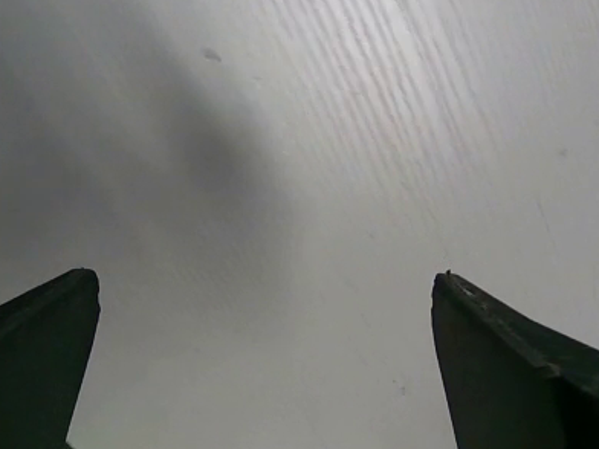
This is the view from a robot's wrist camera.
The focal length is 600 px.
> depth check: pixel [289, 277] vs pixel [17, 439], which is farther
pixel [289, 277]
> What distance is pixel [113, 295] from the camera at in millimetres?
226 mm
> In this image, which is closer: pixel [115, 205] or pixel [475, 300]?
pixel [475, 300]
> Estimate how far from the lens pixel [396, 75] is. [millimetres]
214 mm
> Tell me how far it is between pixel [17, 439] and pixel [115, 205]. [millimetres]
116 mm
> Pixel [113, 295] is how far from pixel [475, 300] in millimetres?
149 mm
